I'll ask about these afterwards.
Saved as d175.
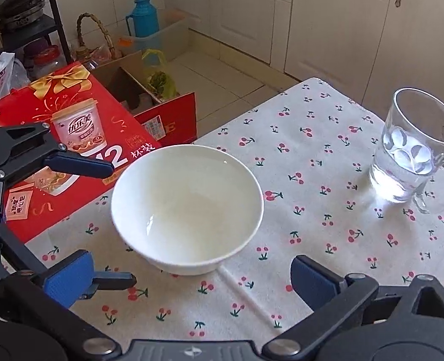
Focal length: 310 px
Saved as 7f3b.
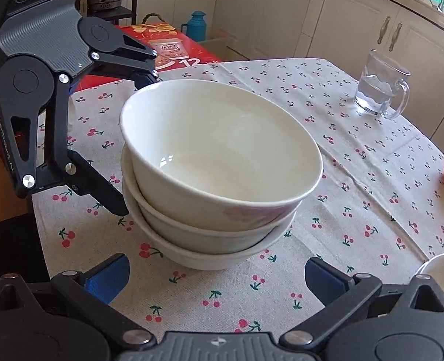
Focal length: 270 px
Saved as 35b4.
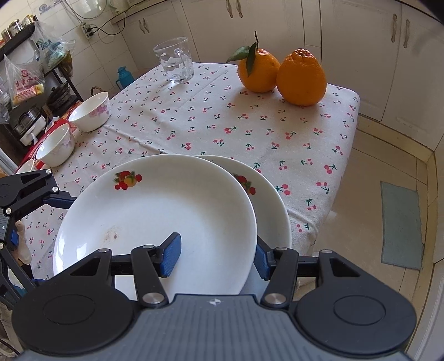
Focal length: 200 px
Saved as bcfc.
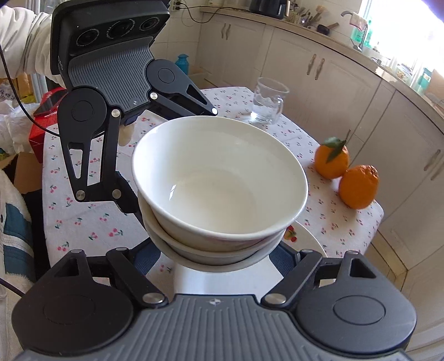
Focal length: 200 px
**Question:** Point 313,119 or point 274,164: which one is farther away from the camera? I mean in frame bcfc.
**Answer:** point 313,119

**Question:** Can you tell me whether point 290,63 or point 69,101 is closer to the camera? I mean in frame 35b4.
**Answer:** point 290,63

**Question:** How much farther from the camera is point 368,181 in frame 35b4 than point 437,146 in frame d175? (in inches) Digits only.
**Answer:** 21.0

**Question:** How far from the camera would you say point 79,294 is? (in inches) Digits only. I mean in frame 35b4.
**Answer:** 2.0

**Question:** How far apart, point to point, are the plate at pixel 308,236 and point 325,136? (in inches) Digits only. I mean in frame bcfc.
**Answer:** 41.6

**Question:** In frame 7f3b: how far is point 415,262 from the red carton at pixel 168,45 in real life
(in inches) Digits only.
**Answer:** 22.7

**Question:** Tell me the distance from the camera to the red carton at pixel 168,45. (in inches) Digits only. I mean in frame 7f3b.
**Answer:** 21.0

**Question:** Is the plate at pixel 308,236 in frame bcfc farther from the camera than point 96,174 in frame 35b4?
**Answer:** No

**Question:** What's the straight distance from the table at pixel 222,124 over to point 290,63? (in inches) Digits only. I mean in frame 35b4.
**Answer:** 5.7

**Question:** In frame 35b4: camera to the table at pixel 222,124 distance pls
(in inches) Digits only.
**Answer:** 12.1

